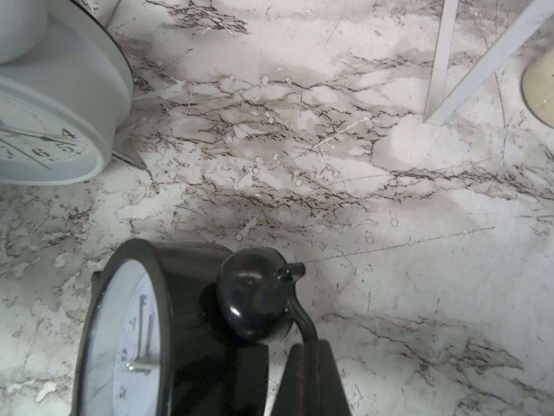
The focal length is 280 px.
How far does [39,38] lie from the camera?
0.437 ft

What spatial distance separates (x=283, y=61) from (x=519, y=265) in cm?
23.7

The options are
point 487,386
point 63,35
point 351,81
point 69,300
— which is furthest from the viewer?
point 351,81

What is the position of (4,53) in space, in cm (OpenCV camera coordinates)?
(-10.6, -5.7, 12.2)

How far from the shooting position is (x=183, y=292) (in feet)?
0.355

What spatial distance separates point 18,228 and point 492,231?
341 mm

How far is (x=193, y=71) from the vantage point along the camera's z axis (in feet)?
0.785

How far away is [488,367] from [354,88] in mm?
215

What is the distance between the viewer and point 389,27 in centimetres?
23.9

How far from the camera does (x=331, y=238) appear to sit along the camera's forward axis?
0.202 m

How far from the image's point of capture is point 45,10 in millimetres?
132

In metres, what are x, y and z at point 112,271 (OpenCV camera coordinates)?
(-0.075, 0.027, 0.142)

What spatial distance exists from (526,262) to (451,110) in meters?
0.119

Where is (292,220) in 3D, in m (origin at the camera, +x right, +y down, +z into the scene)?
(0.013, 0.008, 0.207)

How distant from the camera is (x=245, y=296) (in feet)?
0.338

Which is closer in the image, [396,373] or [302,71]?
[396,373]

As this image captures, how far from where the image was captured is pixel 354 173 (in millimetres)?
212

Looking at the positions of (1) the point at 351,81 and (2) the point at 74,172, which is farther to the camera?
(1) the point at 351,81

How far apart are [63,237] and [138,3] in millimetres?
191

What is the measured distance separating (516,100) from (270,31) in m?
0.220

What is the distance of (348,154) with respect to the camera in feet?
0.706

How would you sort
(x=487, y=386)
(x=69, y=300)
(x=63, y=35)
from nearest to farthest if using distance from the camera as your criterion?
1. (x=63, y=35)
2. (x=487, y=386)
3. (x=69, y=300)
